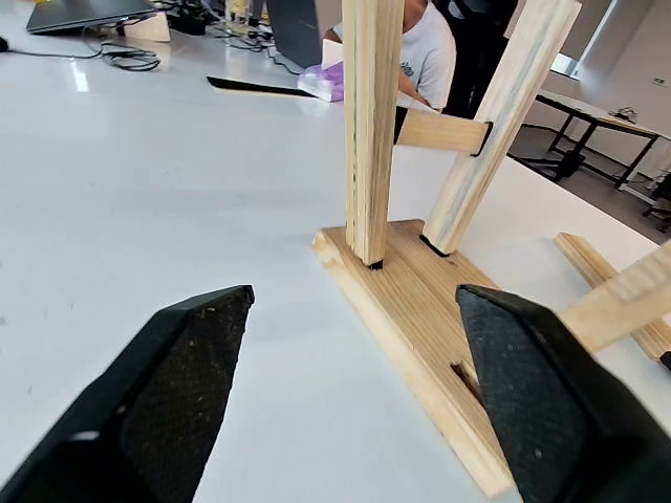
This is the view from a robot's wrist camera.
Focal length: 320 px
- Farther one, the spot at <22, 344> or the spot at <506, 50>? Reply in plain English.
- As for the spot at <22, 344> and the spot at <506, 50>, the farther away is the spot at <506, 50>.
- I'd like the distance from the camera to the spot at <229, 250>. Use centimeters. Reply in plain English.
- Seen from the camera, the spot at <229, 250> lies at a depth of 27.2 cm.
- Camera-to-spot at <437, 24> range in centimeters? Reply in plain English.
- The range from the camera to the spot at <437, 24> is 111.7 cm.
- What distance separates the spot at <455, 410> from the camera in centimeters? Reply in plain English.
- In this image, the depth of the spot at <455, 410> is roughly 18.8 cm.
